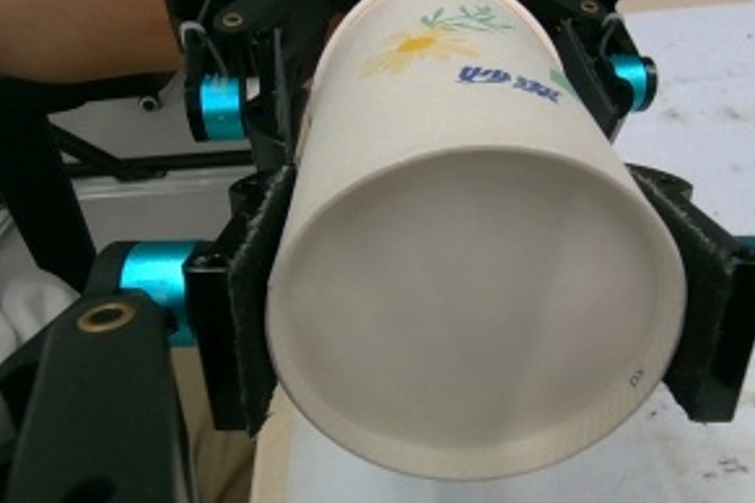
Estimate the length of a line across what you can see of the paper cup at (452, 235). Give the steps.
Real span ≈ 5.3 cm
Endpoints: (271, 347), (604, 141)
Apparent span = √((604 − 271)² + (347 − 141)²) = 392 px
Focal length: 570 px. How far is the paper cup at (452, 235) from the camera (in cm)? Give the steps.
Distance from the camera = focal length × real span ÷ apparent span = 570 × 5.3 ÷ 392 = 7.7 cm
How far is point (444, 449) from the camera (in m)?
0.088
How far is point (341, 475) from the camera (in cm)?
21.2
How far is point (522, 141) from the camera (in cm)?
6.6
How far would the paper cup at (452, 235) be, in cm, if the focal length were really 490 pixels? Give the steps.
Distance from the camera = focal length × real span ÷ apparent span = 490 × 5.3 ÷ 392 = 6.6 cm
